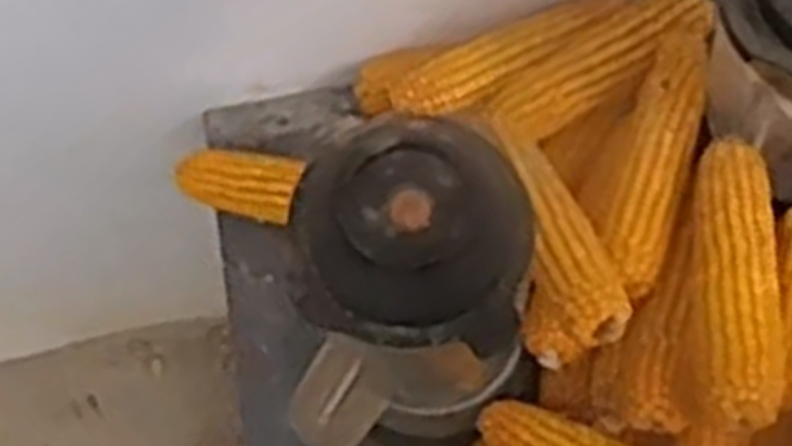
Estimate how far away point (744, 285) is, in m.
0.820
